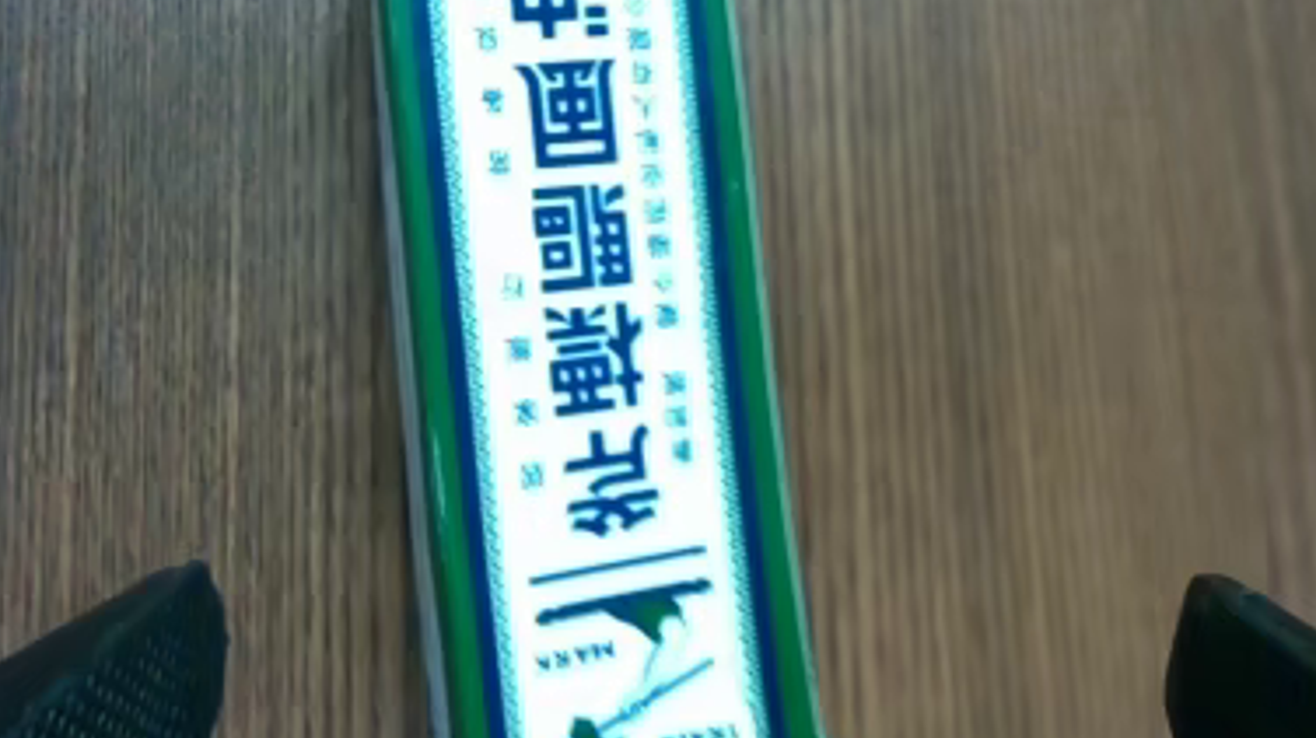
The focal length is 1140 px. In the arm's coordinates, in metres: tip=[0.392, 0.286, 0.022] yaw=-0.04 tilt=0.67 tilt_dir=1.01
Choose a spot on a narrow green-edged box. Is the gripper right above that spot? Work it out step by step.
Narrow green-edged box: pixel (603, 519)
Where the gripper would land: (663, 611)
Offset right in the picture: about -0.005 m
Offset up in the picture: about 0.009 m
Picture right, in the arm's axes = (cos(yaw), sin(yaw)) = (cos(-0.04), sin(-0.04)) = (0.999, -0.040)
Picture up, in the arm's axes = (-sin(yaw), cos(yaw)) = (0.040, 0.999)
Move = offset right * picture right + offset up * picture up = -0.005 * (0.999, -0.040) + 0.009 * (0.040, 0.999) = (-0.005, 0.009) m
Goal = tip + move = (0.392, 0.286) + (-0.005, 0.009) = (0.387, 0.295) m
Length of the move = sqrt((-0.005)^2 + 0.009^2) = 0.010 m
Lined up (within 0.02 m)? 0.010 < 0.02, so yes
